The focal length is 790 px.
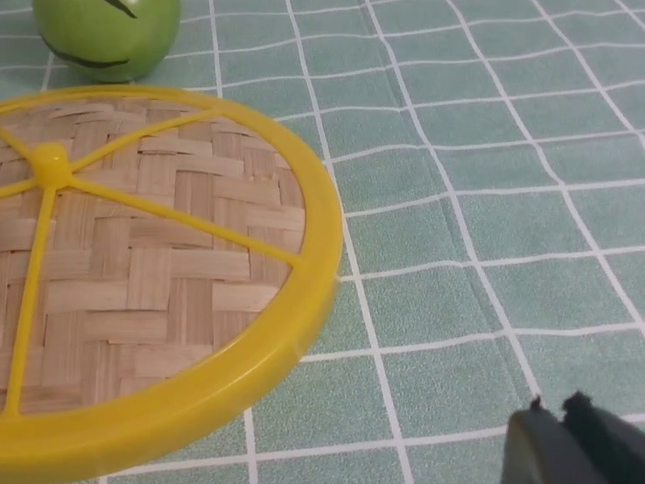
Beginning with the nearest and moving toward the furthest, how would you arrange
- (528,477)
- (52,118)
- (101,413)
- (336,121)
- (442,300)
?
(528,477), (101,413), (442,300), (52,118), (336,121)

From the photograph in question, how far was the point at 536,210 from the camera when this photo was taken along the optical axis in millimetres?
346

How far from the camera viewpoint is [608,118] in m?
0.395

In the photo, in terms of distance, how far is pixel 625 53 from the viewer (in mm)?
438

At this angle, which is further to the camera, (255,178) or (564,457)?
(255,178)

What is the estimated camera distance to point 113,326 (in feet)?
0.868

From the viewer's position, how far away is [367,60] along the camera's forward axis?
0.447 metres

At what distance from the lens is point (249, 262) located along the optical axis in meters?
0.290

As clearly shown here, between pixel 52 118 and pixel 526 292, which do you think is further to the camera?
pixel 52 118

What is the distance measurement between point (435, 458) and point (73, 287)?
0.136m

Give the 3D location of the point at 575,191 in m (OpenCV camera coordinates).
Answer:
(0.108, -0.021, 0.355)

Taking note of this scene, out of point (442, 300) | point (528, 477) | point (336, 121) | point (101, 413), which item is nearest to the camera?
point (528, 477)

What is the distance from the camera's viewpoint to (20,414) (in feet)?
0.801

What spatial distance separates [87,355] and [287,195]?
10.8cm

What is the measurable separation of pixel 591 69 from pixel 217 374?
27.5 centimetres

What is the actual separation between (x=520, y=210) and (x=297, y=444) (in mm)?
149

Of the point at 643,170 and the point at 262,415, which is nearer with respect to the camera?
the point at 262,415

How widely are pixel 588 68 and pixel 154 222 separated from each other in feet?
0.831

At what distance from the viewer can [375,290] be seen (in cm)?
31.3

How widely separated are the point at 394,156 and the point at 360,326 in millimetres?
109

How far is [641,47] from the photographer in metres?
0.442

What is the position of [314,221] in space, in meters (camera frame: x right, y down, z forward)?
(-0.003, -0.008, 0.313)

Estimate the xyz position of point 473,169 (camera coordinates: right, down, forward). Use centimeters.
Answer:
(6.8, -3.3, 36.9)
